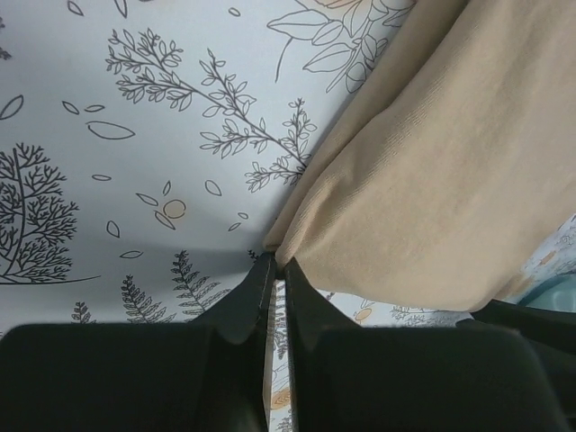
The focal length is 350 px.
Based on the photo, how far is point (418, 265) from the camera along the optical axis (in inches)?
7.42

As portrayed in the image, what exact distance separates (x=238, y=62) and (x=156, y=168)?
39 mm

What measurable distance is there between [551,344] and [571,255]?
186 millimetres

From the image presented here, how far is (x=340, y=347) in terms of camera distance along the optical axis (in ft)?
0.107

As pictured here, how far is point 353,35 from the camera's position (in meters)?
0.109

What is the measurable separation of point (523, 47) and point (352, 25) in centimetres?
8.6

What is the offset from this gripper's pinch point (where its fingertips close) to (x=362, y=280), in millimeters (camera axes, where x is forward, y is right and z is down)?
(21, 41, 11)

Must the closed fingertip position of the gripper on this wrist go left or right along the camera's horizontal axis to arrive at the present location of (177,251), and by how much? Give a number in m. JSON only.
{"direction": "left", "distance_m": 0.035}

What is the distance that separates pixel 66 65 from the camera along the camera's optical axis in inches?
3.12

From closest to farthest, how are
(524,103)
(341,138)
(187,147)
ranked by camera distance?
1. (187,147)
2. (341,138)
3. (524,103)

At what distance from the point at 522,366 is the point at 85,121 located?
3.86 inches

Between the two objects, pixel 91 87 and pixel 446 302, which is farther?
pixel 446 302

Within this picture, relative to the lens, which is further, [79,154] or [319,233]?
[319,233]

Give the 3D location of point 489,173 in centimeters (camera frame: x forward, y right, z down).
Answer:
(17.9, 10.6, -2.4)

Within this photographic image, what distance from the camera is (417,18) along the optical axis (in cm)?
11.4

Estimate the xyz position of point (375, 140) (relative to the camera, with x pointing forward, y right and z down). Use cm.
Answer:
(12.9, 3.5, -2.9)

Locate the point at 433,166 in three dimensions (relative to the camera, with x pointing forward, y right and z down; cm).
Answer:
(15.3, 6.7, -2.3)

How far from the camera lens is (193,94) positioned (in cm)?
9.7

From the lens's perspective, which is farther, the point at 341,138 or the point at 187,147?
the point at 341,138

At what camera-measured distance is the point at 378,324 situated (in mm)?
247

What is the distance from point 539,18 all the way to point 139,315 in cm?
19.5

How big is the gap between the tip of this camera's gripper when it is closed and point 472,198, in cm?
11.0

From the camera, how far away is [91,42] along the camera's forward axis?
7.9 centimetres

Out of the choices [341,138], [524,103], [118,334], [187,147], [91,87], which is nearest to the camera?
[118,334]

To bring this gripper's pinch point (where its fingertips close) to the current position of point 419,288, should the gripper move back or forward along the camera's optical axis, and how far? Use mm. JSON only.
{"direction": "forward", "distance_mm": 55}

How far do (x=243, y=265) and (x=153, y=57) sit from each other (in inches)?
3.36

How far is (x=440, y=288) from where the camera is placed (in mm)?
223
